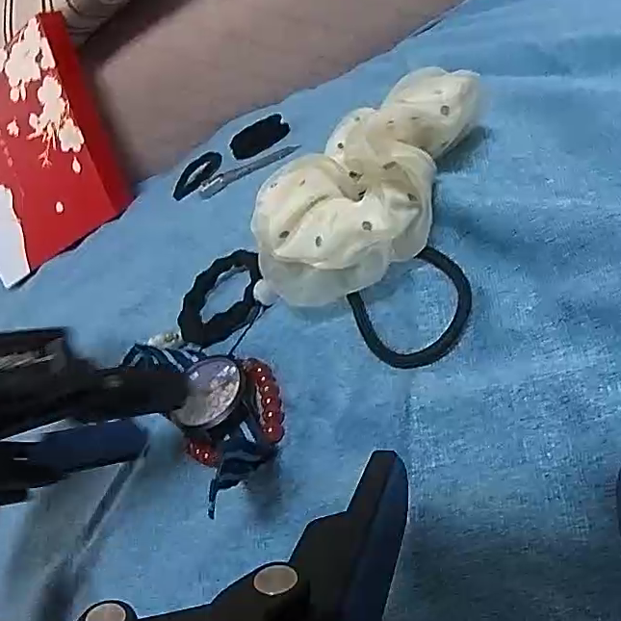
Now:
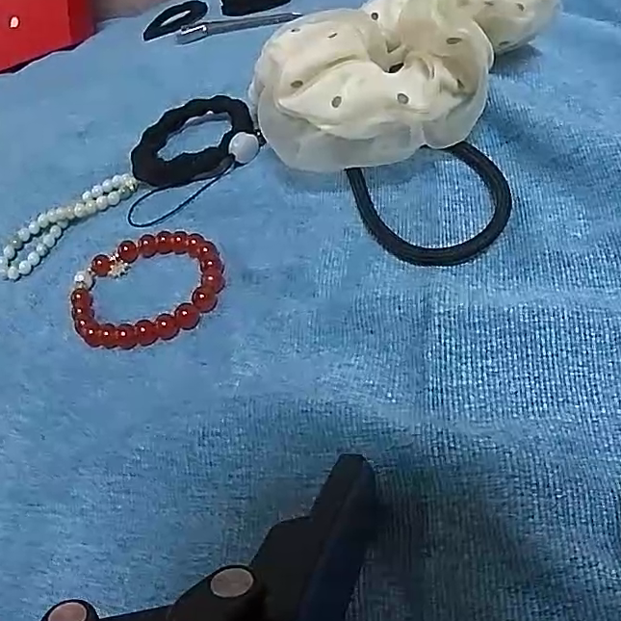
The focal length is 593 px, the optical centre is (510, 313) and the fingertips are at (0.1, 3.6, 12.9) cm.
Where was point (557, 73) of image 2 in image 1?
[508, 148]
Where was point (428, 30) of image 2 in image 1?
[367, 162]
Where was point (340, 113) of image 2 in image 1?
[324, 250]
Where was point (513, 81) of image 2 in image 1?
[464, 174]
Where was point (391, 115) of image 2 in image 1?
[363, 241]
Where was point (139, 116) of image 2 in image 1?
[179, 283]
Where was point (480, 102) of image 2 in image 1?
[428, 210]
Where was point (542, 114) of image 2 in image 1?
[485, 202]
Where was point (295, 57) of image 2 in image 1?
[278, 209]
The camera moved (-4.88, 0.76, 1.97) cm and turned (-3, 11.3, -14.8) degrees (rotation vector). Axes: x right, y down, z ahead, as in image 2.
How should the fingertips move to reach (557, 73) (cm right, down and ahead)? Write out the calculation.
Same point in image 1: (508, 148)
Lens distortion: large, but it mostly cancels out here
Without the rotation = (508, 148) rotated by (3, -11.3, 14.8) degrees = (438, 102)
Parallax in x = 438 - 557 = -119 px
Pixels from centre = 438 - 510 = -72 px
Depth = (focal length * move right - pixels from centre * move ahead) / parallax = (593 * (-4.88) - (-72) * 1.97) / (-119) = (-2893.84 - (-141.84)) / (-119) = -2752 / (-119) = 23.1 cm
Right of the camera ~ 2.0 cm
Down from the camera ~ -9.9 cm
From the fingertips = (right, down, depth) - fingertips = (2.0, -9.9, 23.1) - (0.1, 3.6, 12.9) = (1.9, -13.5, 10.2) cm
Would the fingertips close on that exact spot? no
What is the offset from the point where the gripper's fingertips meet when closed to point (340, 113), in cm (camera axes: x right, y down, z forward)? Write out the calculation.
Same point in image 1: (324, 250)
Lens distortion: large, but it mostly cancels out here
Without the rotation = (324, 250) rotated by (3, -11.3, 14.8) degrees = (214, 146)
Parallax in x = 214 - 340 = -126 px
Pixels from centre = 214 - 510 = -296 px
Depth = (focal length * move right - pixels from centre * move ahead) / parallax = (593 * (-4.88) - (-296) * 1.97) / (-126) = (-2893.84 - (-583.12)) / (-126) = -2310.72 / (-126) = 18.3 cm
Right of the camera ~ -5.6 cm
Down from the camera ~ -6.6 cm
From the fingertips = (right, down, depth) - fingertips = (-5.6, -6.6, 18.3) - (0.1, 3.6, 12.9) = (-5.7, -10.2, 5.4) cm
Would the fingertips close on that exact spot? no
